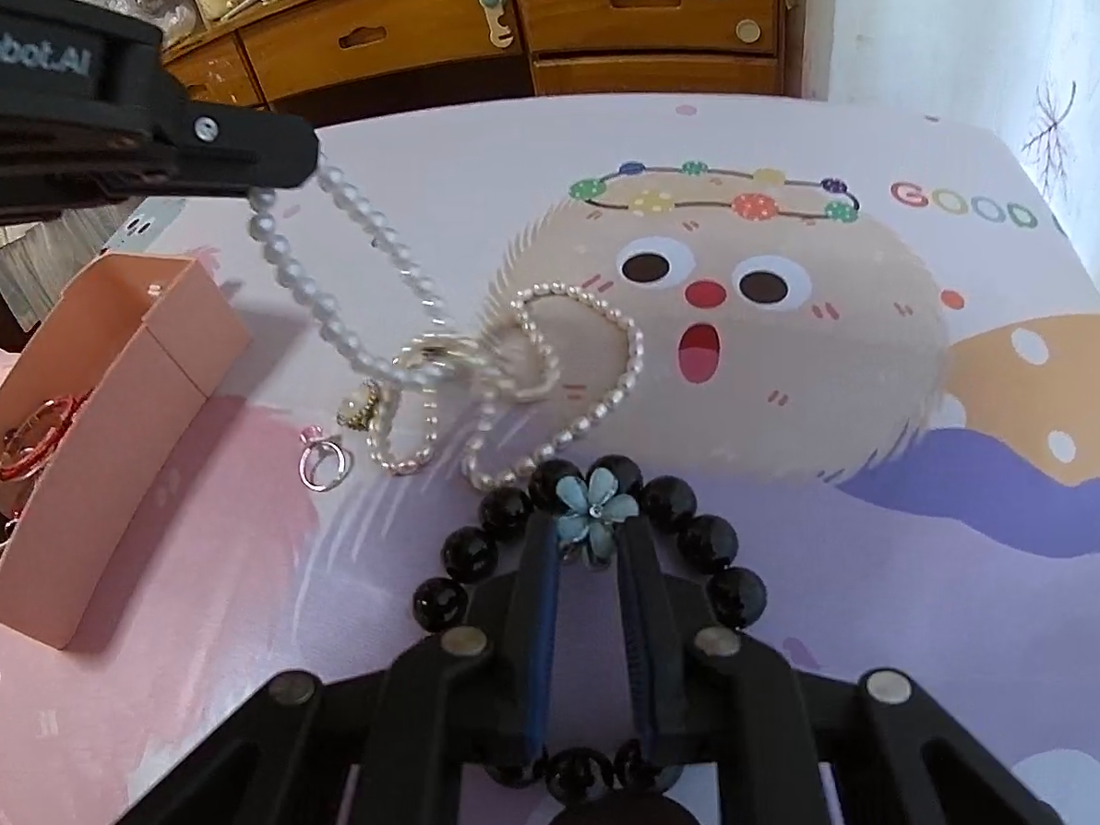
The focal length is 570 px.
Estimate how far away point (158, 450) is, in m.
0.182
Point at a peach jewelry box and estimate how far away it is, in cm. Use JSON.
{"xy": [140, 334], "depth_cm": 16.6}
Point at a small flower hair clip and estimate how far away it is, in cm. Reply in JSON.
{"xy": [596, 505], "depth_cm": 13.8}
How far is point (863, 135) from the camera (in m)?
0.259
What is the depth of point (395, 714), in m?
0.061
